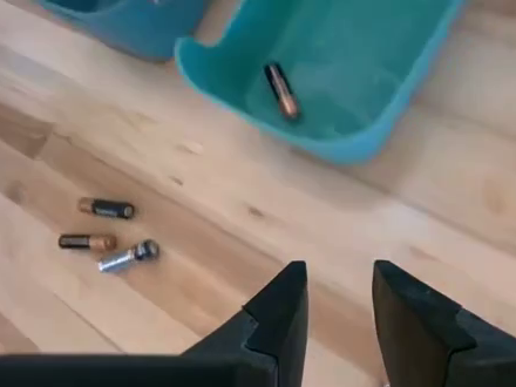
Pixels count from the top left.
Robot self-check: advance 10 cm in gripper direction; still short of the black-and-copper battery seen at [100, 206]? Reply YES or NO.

YES

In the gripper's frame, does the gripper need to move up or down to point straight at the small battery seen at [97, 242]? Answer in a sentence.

In the tool frame, the vertical direction toward the small battery seen at [97, 242] is down.

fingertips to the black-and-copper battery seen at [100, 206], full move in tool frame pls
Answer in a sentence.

Measured from the fingertips in the gripper's own frame, the black-and-copper battery seen at [100, 206] lies 17.8 cm left, 4.9 cm down and 20.4 cm forward.

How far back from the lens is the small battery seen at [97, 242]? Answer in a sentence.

The camera is 31.2 cm from the small battery seen at [97, 242].

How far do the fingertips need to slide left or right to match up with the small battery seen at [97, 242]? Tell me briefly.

Just about 17.7 cm left.

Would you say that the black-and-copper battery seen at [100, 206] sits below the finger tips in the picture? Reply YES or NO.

NO.

